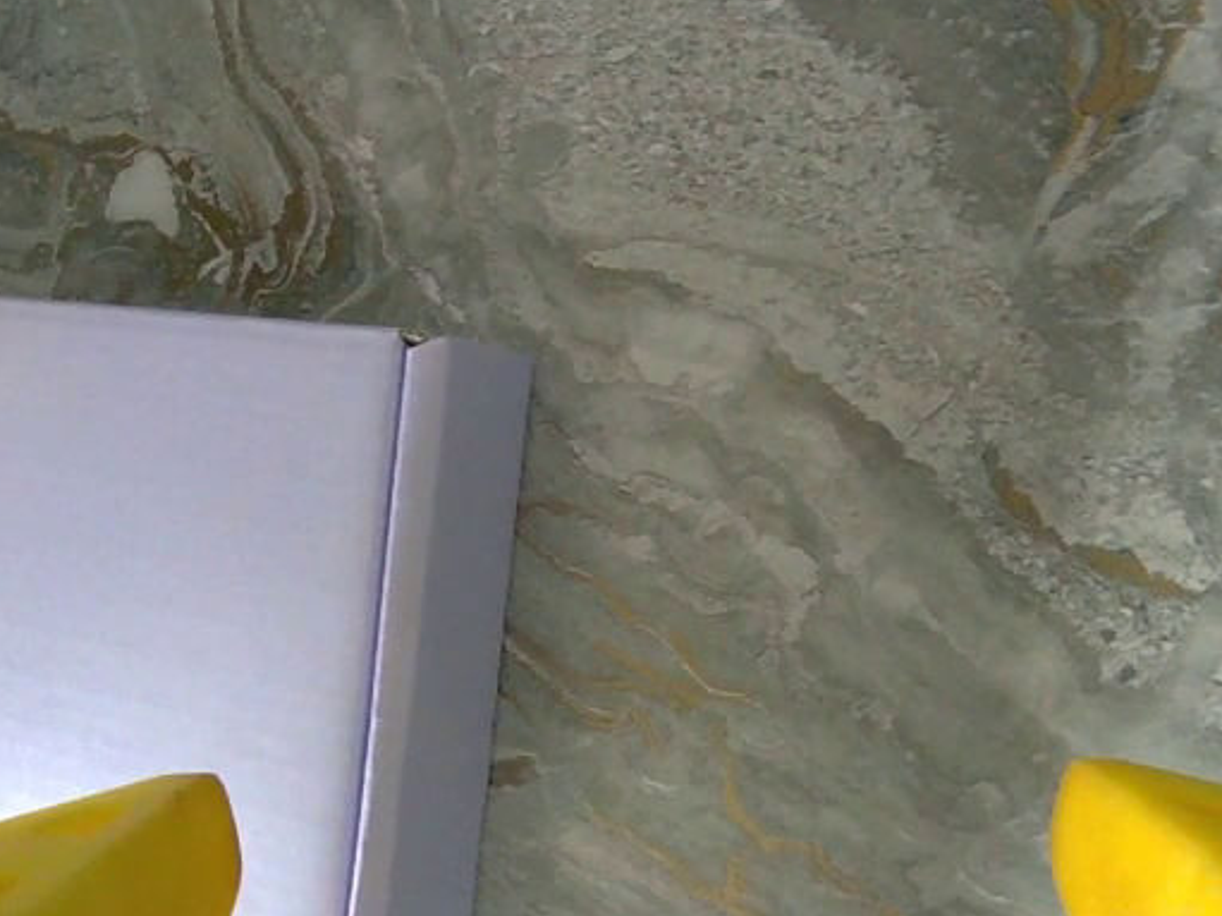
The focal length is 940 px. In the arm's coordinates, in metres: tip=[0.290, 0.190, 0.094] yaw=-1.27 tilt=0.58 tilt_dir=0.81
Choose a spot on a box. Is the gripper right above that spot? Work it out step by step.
Box: at (170, 541)
Going straight down, the gripper lands at: (775, 678)
Gap right in the picture ≈ -0.096 m
Gap up in the picture ≈ 0.027 m
Picture right, in the arm's axes = (cos(yaw), sin(yaw)) = (cos(-1.27), sin(-1.27)) = (0.296, -0.955)
Picture up, in the arm's axes = (-sin(yaw), cos(yaw)) = (0.955, 0.296)
Move = gap right × picture right + gap up × picture up = -0.096 × (0.296, -0.955) + 0.027 × (0.955, 0.296) = (-0.003, 0.100) m
Target = tip + move = (0.290, 0.190) + (-0.003, 0.100) = (0.287, 0.290) m
Distance to move = √((-0.003)² + 0.100²) = 0.100 m
Lined up (within 0.02 m)? 0.100 ≥ 0.02, so no
